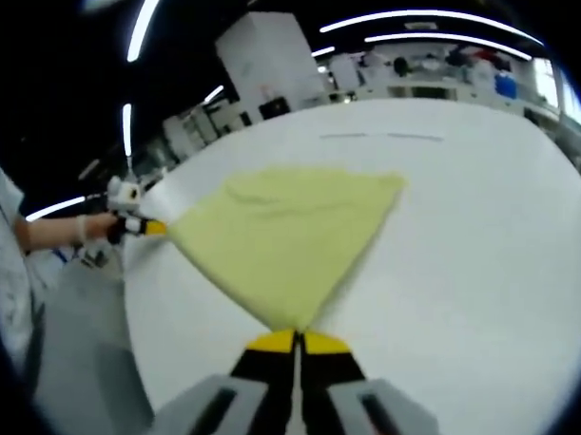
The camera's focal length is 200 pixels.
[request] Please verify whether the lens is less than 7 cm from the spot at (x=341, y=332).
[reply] no
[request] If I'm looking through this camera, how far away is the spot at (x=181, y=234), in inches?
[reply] 12.8 in
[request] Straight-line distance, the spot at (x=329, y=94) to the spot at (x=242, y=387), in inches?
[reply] 108.0 in
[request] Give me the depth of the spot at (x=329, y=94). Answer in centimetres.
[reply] 217.9 cm
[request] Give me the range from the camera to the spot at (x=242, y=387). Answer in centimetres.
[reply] 4.8 cm
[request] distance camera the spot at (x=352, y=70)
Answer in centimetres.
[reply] 178.8 cm
